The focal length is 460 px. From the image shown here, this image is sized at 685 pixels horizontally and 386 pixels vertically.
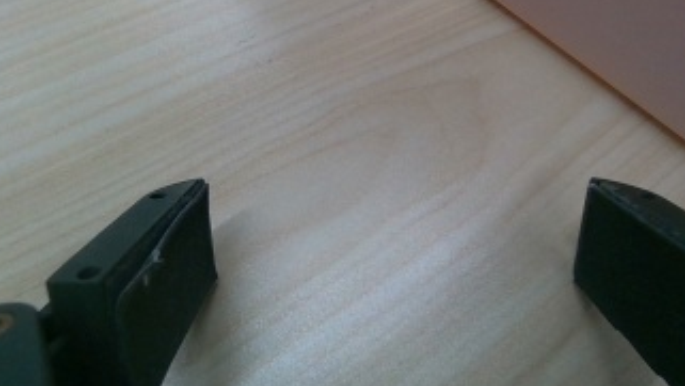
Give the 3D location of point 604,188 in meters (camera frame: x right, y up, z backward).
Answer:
(0.047, 0.001, -0.082)

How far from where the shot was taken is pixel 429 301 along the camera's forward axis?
0.099m

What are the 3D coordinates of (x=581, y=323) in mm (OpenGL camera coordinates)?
(50, -27, -97)

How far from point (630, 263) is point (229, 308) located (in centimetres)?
7.6

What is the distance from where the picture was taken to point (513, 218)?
0.354 ft

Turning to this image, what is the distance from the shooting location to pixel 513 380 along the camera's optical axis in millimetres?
92

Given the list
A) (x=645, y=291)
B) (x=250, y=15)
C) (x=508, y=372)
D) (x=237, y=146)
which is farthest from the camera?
(x=250, y=15)

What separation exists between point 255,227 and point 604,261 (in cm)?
7.2

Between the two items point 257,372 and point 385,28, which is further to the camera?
point 385,28

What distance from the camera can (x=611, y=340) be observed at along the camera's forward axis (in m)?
0.095

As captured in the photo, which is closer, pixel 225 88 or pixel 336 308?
pixel 336 308

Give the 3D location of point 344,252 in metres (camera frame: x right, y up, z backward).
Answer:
(0.001, -0.013, -0.105)

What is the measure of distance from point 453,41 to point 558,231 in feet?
0.204

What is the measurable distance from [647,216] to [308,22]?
4.07 inches

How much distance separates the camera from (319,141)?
11.8 cm

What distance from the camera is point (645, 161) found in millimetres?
115

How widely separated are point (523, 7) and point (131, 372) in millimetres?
130

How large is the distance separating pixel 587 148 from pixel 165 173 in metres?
0.106

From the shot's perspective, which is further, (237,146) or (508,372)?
(237,146)

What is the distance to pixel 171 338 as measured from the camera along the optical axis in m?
0.074

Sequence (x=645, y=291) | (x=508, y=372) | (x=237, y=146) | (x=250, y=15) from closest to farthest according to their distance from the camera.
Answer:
(x=645, y=291)
(x=508, y=372)
(x=237, y=146)
(x=250, y=15)

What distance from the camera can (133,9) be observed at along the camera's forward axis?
14.0cm

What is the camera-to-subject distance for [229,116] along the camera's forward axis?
0.399 ft
